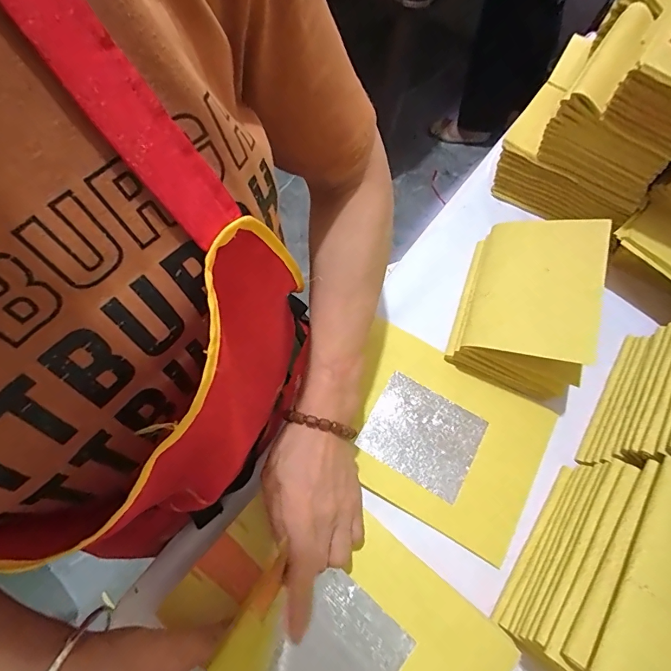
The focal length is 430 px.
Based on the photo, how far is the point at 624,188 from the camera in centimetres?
46.0

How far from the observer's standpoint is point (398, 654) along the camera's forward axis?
0.32 m

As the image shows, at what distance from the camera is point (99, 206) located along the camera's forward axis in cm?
15.1

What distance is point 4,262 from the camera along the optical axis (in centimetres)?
13.5

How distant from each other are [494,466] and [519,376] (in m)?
0.09

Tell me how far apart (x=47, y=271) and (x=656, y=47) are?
0.46 m

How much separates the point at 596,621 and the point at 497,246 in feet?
1.12

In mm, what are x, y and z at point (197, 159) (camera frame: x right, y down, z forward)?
(-53, -68, 166)

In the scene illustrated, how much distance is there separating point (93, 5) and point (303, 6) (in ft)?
0.38

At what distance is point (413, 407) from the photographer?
0.43 meters

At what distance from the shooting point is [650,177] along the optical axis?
434mm

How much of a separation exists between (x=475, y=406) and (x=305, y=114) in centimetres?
32.0

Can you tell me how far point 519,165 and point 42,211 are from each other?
0.51 metres

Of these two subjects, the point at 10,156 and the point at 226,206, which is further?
the point at 226,206

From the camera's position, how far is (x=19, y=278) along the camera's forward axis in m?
0.14

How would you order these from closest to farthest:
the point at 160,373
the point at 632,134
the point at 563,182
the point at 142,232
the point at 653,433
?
the point at 142,232 → the point at 160,373 → the point at 653,433 → the point at 632,134 → the point at 563,182

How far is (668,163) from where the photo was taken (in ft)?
1.35

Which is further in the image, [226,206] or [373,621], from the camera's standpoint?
[373,621]

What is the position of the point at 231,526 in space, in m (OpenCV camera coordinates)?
(-0.085, 0.156, 0.351)

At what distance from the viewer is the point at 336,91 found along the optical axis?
0.829 ft

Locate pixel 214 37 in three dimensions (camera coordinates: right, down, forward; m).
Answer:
(-0.049, -0.122, 0.176)

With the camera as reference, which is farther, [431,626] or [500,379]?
[500,379]

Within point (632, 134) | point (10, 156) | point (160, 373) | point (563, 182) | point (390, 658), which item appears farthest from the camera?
point (563, 182)
